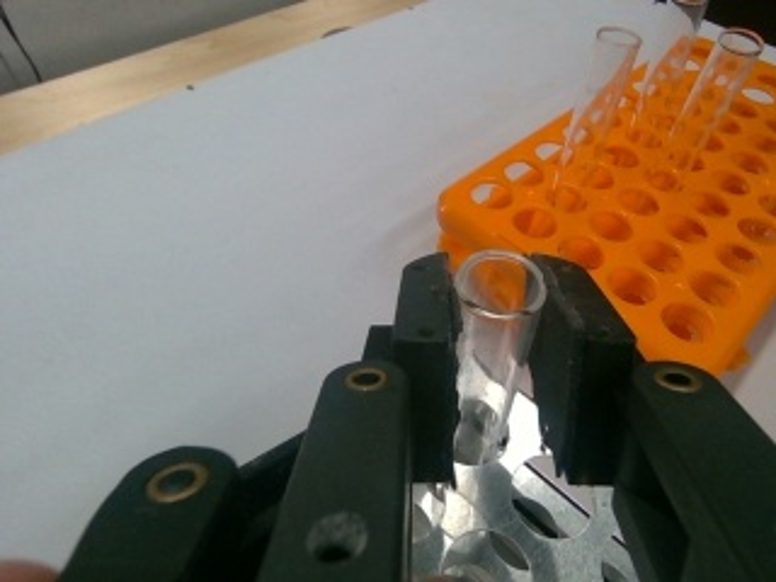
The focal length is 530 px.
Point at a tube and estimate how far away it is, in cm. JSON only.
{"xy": [498, 282], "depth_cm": 10.0}
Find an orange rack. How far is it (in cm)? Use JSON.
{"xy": [692, 250], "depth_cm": 20.6}
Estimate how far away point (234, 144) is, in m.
0.31
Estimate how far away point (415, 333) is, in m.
0.08
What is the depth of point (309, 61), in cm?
37.4
